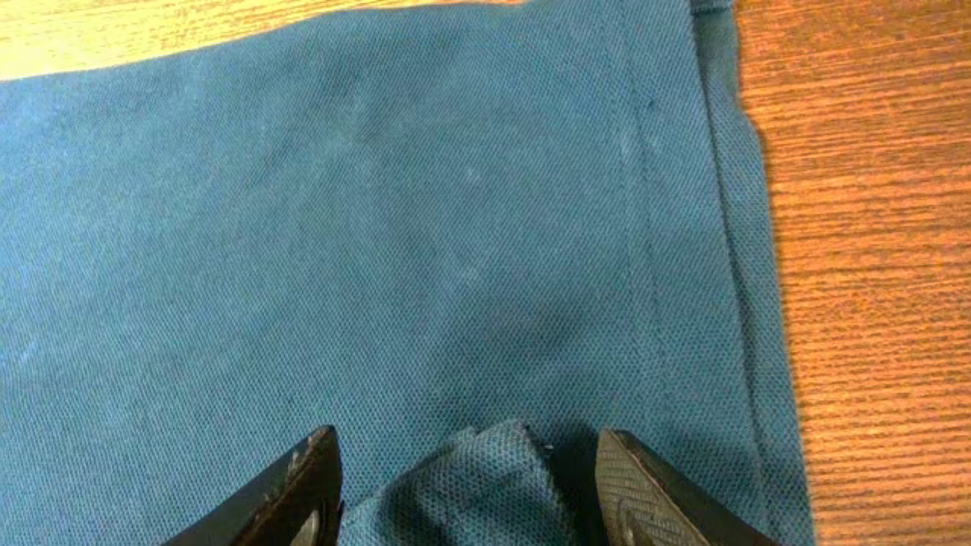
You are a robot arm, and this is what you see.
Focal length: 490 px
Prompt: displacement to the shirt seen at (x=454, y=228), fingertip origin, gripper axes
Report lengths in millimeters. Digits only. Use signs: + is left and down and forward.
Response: [8, -25, 58]

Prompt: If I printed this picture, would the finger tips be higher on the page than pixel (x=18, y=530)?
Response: yes

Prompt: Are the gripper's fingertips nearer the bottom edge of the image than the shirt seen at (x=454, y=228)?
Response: yes

